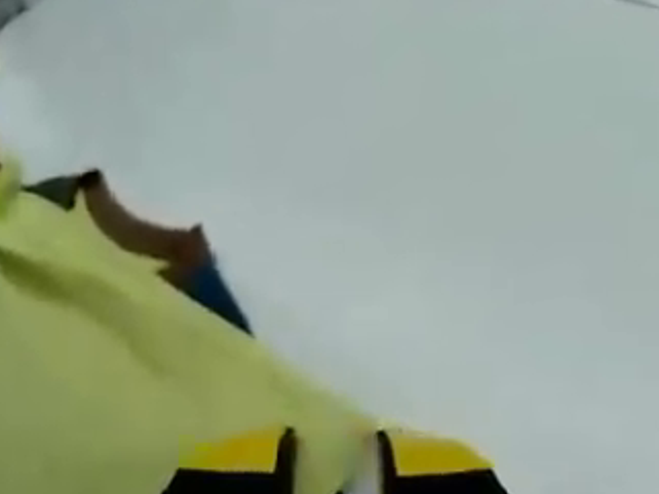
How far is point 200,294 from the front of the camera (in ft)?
0.545

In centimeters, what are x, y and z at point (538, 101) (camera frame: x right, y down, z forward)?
(10.6, -7.4, 19.4)

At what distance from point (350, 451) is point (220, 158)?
16.6cm

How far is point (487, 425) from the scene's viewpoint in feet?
0.386

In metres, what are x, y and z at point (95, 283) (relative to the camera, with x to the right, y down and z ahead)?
(-0.108, 0.017, 0.180)

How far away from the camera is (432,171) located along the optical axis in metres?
0.183

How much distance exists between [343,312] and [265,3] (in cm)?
33.6

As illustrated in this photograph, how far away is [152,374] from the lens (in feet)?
0.487

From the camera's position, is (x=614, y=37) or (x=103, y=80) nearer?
(x=614, y=37)

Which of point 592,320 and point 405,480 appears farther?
point 592,320

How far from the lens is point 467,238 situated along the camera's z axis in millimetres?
159

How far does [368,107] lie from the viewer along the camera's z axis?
0.221 metres

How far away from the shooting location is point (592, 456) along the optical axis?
0.333ft

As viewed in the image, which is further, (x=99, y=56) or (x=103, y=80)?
(x=99, y=56)

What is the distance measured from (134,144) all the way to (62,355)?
6.02 inches

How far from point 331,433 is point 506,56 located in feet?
0.728

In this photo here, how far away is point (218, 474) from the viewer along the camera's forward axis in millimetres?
82

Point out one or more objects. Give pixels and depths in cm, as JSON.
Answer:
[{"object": "garment", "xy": [56, 382], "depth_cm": 15.7}, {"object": "white table", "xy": [610, 218], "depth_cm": 14.6}]
